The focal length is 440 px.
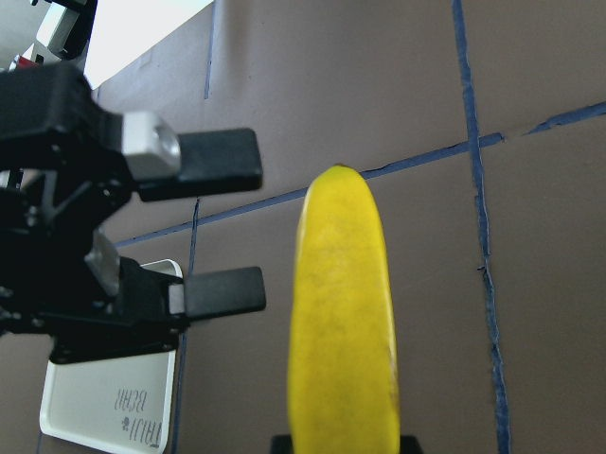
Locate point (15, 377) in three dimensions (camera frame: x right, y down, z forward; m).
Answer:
(-0.606, 0.320, 0.915)

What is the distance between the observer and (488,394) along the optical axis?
0.335 metres

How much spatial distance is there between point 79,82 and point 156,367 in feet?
1.712

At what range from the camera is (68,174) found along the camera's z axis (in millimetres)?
177

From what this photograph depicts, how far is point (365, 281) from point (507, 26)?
37.0 cm

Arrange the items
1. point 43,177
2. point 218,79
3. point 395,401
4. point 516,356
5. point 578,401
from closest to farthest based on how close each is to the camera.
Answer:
point 395,401
point 43,177
point 578,401
point 516,356
point 218,79

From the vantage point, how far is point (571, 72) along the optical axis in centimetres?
35.1

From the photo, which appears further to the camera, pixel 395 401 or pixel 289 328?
pixel 289 328

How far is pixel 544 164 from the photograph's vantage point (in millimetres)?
348

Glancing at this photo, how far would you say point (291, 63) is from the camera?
57.8 cm

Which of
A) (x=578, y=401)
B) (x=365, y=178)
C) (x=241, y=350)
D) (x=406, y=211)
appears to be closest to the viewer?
(x=578, y=401)

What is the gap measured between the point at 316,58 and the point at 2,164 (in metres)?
0.451

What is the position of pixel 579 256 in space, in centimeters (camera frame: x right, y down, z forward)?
(20.1, 2.3, 31.8)

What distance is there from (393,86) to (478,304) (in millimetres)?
241

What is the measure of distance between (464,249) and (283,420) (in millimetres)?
253

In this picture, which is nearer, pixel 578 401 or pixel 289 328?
pixel 578 401

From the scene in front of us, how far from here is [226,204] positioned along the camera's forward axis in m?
0.597

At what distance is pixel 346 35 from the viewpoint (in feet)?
1.723

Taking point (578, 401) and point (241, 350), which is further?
point (241, 350)

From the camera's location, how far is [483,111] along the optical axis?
392 millimetres

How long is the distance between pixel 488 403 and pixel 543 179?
0.180 m

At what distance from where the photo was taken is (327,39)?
0.545 meters

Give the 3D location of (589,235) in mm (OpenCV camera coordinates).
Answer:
(207, 8, 317)
